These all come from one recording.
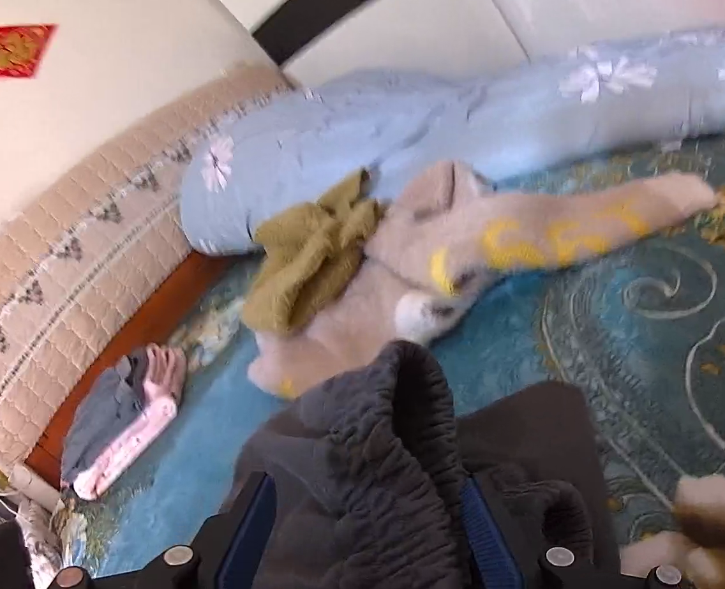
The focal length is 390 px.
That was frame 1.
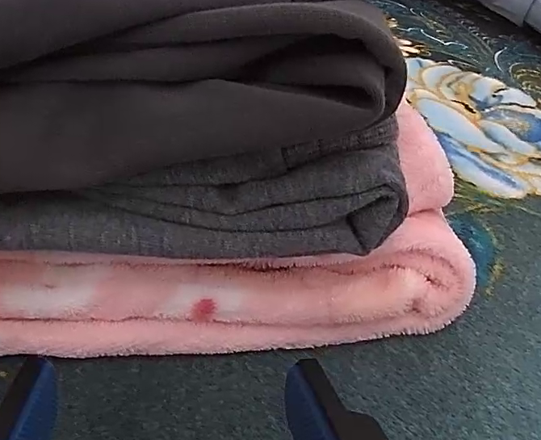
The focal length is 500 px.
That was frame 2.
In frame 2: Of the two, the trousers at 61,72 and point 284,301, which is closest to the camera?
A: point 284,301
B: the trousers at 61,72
B
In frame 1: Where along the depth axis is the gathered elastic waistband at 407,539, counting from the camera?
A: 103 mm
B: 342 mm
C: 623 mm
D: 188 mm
A
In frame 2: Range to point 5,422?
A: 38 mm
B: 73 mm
B
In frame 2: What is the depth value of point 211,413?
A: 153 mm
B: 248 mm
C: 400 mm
A
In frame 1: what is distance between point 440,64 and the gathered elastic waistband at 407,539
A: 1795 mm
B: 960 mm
A
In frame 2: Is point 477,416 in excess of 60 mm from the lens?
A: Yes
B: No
A
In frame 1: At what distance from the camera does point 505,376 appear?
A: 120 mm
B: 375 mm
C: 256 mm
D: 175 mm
C
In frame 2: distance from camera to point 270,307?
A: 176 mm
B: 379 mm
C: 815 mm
A
